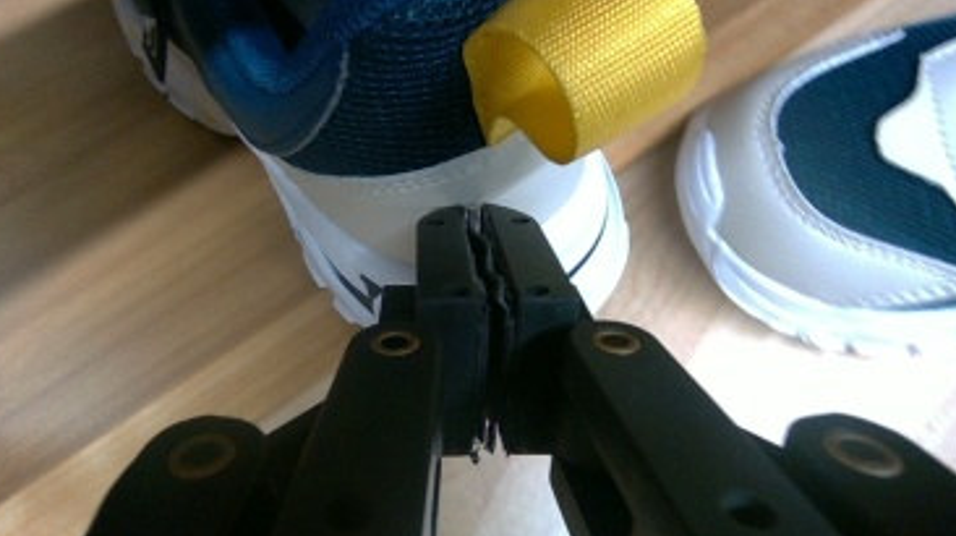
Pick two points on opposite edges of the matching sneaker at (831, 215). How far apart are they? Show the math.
Real span ≈ 8.0 cm
Edges: (831, 48), (831, 349)
Apparent span = 349 − 48 = 301 px
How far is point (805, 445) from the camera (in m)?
0.06
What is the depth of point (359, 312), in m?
0.16
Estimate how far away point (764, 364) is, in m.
0.17
